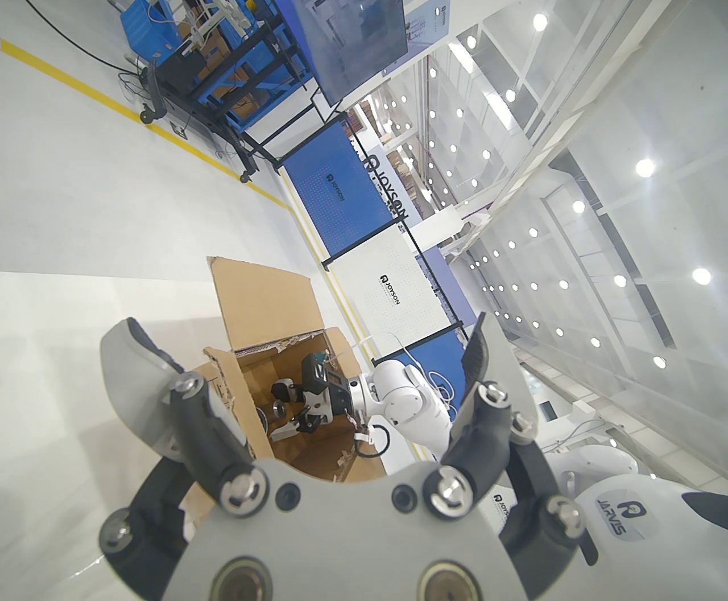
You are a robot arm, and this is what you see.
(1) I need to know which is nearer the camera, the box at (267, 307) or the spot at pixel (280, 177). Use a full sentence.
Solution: For the box at (267, 307) versus the spot at pixel (280, 177), closer to the camera is the box at (267, 307).
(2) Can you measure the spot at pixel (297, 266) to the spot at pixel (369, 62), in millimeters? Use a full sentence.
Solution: The segment joining the spot at pixel (297, 266) and the spot at pixel (369, 62) has a length of 1887 mm.
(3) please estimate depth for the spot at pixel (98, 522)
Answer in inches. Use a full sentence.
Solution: From where the picture was taken, the spot at pixel (98, 522) is about 9.6 in away.
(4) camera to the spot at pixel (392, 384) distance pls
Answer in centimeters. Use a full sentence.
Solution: The spot at pixel (392, 384) has a depth from the camera of 51.2 cm.
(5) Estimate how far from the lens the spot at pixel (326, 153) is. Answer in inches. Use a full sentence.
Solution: The spot at pixel (326, 153) has a depth from the camera of 131.3 in.
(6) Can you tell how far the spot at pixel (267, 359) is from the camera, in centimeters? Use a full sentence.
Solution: The depth of the spot at pixel (267, 359) is 63.0 cm.
